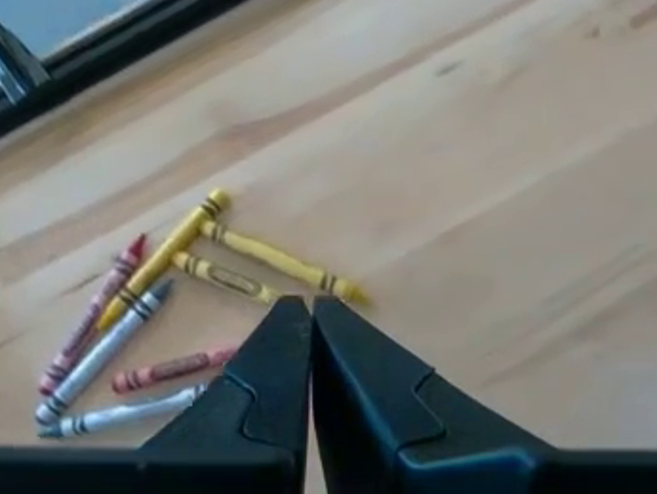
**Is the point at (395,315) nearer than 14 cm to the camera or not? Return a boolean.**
False

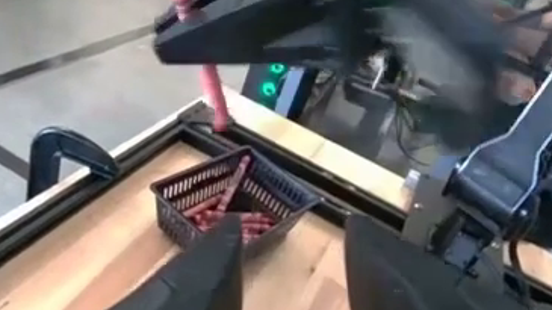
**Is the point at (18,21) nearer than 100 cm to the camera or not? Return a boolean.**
False

